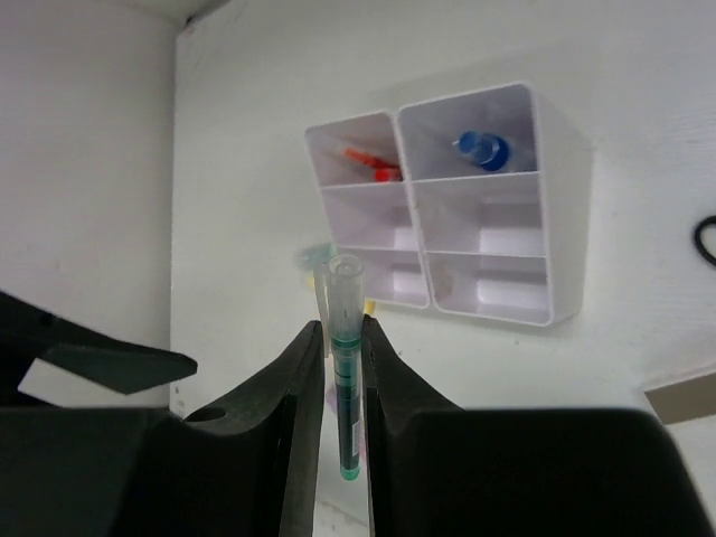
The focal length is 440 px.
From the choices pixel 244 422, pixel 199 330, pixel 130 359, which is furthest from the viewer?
pixel 199 330

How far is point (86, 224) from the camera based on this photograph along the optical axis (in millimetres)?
747

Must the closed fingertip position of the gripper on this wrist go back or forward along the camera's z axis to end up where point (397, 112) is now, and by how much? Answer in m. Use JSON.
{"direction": "forward", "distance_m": 0.152}

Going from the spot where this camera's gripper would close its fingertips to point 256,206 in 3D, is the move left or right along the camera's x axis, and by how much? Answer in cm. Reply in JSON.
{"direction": "left", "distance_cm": 14.3}

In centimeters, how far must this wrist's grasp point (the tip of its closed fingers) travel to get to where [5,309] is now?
18.9

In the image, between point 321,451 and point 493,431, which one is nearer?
point 493,431

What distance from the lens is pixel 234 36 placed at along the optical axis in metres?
0.670

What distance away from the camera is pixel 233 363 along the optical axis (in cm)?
68.0

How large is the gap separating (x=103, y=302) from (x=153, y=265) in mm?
108

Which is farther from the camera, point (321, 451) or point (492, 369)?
point (321, 451)

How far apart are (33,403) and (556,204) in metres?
0.328

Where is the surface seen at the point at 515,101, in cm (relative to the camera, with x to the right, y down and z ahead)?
(9.1, -10.0, 25.8)

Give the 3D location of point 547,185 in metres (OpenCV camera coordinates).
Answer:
(0.113, -0.052, 0.265)

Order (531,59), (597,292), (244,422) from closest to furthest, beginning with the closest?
(244,422) → (597,292) → (531,59)

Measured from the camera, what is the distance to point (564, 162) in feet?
0.947

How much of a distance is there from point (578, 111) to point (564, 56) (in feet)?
0.159

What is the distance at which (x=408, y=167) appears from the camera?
1.037ft

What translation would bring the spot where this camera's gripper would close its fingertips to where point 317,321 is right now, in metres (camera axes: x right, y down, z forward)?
(-0.008, -0.004, -0.010)

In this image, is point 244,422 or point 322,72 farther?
point 322,72

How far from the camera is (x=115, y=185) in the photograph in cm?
77.6

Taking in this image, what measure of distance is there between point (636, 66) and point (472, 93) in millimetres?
154

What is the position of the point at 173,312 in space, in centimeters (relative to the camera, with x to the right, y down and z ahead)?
(-34.2, 7.5, 80.9)

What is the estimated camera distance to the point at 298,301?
1.890 feet

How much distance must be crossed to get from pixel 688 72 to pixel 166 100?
814 mm

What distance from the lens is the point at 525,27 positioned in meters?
0.375

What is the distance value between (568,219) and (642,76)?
0.125m

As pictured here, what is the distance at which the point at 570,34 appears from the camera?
351 mm
